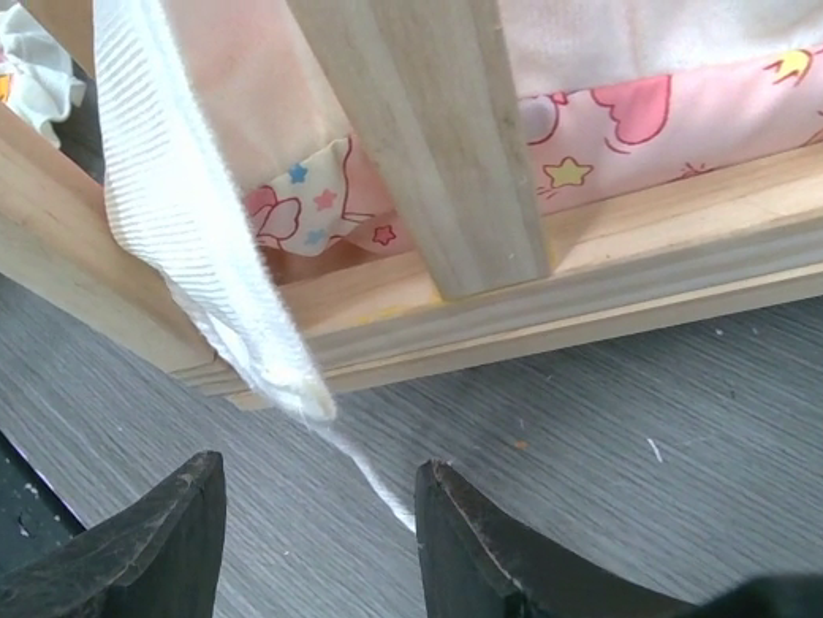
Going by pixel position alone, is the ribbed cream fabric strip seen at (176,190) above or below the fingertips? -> above
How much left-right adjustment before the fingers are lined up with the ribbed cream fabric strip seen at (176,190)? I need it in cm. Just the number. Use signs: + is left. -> 2
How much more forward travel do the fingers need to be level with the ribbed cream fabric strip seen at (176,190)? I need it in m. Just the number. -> 0.01
